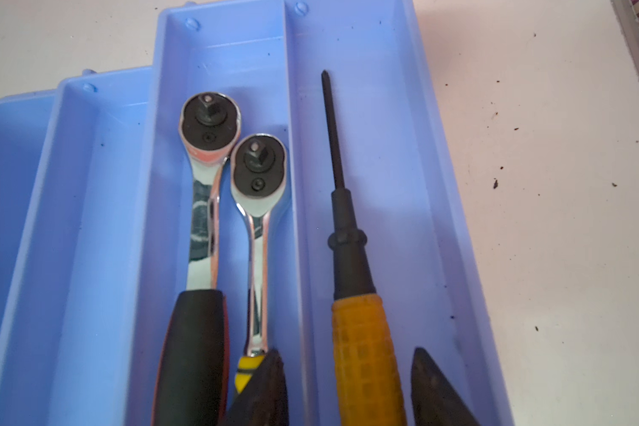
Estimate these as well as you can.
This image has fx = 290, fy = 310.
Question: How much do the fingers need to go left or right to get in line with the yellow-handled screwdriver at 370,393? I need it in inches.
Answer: Right: 0.3 inches

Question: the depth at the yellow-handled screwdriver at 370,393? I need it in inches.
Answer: About 3.0 inches

